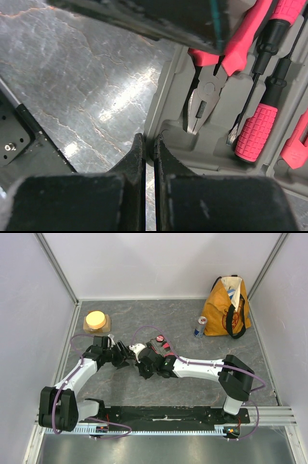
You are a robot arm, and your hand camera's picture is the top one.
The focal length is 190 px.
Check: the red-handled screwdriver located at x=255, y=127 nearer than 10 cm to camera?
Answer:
Nope
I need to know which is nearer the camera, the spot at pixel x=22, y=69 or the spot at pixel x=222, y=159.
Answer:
The spot at pixel x=222, y=159 is nearer.
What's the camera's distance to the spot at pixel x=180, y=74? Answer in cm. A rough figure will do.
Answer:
I'd estimate 13 cm.
